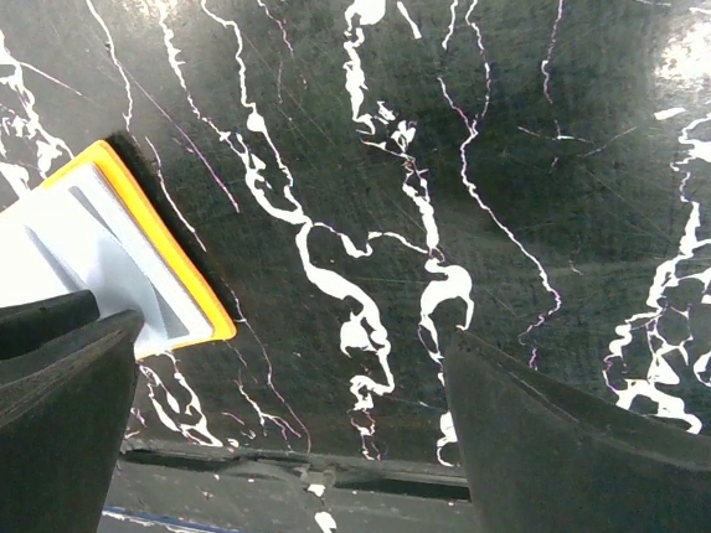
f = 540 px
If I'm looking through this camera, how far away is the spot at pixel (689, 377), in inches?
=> 7.6 in
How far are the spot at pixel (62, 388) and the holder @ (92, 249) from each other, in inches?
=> 6.3 in
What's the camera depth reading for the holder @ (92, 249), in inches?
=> 9.3 in
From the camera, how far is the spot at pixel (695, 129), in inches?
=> 6.0 in
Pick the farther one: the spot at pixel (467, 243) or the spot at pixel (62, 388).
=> The spot at pixel (467, 243)
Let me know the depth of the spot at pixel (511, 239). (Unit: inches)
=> 7.3 in
